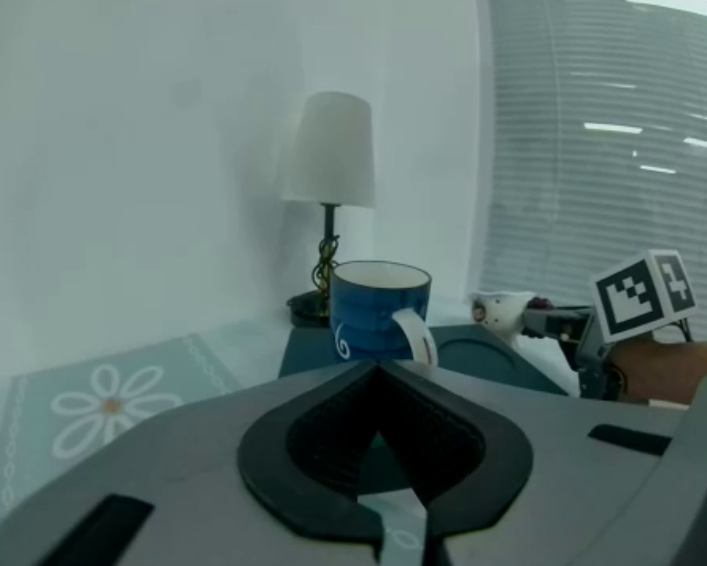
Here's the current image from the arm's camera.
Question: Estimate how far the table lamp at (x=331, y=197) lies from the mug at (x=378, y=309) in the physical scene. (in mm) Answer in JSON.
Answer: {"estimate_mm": 223}

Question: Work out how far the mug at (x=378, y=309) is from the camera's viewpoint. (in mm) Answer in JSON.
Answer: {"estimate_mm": 149}

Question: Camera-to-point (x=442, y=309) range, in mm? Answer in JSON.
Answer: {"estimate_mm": 516}

